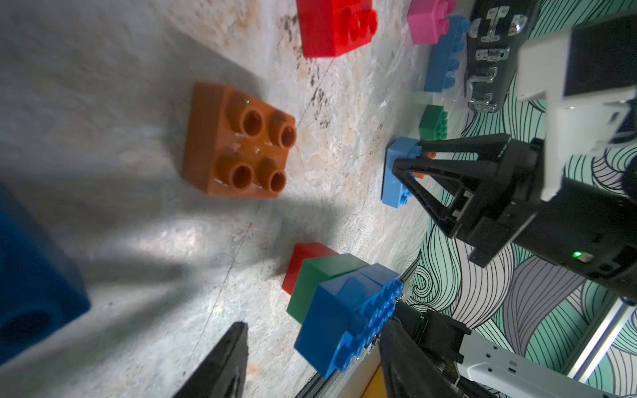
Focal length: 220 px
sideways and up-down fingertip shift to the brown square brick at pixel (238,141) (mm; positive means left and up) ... 25, 72
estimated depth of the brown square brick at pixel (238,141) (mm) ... 74
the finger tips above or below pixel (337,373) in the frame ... above
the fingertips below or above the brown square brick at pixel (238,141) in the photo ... below
